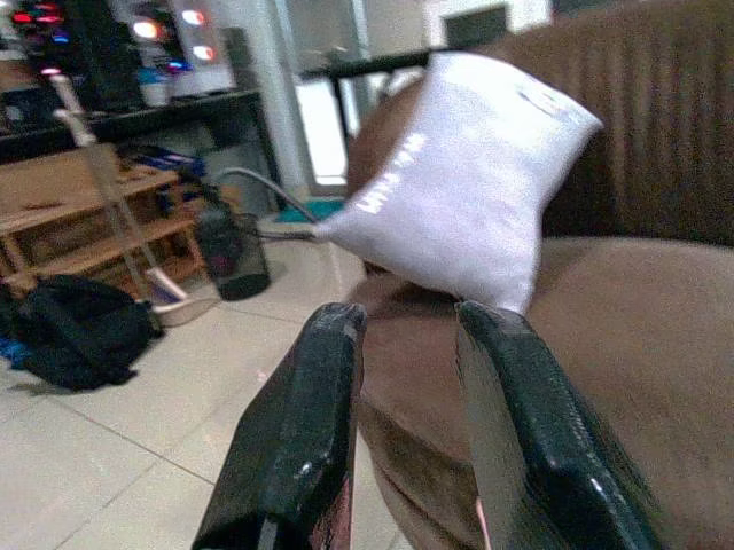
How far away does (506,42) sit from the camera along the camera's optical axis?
0.839 metres

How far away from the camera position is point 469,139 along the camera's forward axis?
1.952ft

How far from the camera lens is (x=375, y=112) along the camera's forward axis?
80.5 centimetres

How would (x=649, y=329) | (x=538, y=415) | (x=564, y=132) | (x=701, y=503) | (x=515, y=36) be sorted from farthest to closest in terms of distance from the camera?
(x=515, y=36) → (x=564, y=132) → (x=649, y=329) → (x=701, y=503) → (x=538, y=415)

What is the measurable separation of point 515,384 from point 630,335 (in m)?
0.483

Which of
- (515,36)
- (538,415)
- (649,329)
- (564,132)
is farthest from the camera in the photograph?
(515,36)

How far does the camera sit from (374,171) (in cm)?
72.6

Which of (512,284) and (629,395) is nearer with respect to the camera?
(629,395)

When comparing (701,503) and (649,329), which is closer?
(701,503)

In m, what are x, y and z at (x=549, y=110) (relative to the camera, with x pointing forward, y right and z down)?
(0.657, 0.247, -0.231)

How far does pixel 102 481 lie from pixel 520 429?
3.766ft

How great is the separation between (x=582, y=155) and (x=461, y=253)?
0.362 m

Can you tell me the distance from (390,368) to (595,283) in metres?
0.281

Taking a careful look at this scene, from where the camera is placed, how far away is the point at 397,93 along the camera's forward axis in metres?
0.825

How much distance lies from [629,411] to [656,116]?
1.659ft

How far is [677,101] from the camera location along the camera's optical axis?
68.7 cm

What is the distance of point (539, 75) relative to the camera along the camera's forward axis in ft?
2.582

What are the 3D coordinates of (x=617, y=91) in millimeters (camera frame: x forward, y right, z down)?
(730, 380, -287)

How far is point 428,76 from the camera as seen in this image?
742 mm

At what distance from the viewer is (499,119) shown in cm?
61.6

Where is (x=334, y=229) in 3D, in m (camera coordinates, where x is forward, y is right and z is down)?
(0.572, -0.049, -0.054)

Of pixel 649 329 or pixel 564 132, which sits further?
pixel 564 132

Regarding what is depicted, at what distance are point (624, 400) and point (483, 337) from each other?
15.83 inches
